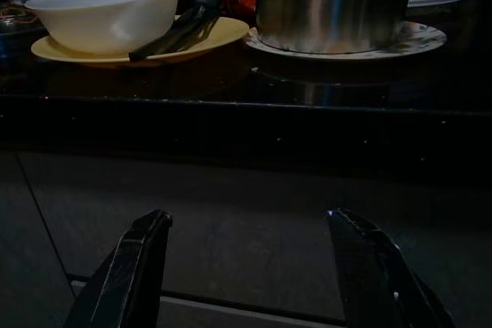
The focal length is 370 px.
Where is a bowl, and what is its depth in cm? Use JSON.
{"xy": [111, 18], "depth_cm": 32.2}
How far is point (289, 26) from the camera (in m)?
0.332
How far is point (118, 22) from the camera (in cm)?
32.7
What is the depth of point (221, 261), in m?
0.366
